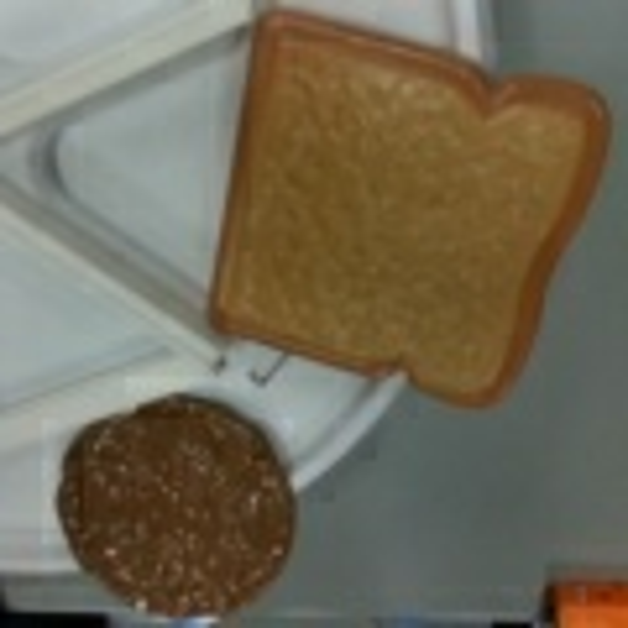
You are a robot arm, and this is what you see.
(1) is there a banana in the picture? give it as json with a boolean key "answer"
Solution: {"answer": false}
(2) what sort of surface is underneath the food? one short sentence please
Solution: there's a white divided tray or plate on a plain grey surface.
(3) What is the depth value of the patty at (x=175, y=505), in cm?
Solution: 24.0 cm
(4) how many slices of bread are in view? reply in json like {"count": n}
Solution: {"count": 1}
(5) Where along the depth axis is the surface at (x=342, y=442), counting from the camera, in cm?
Solution: 22.9 cm
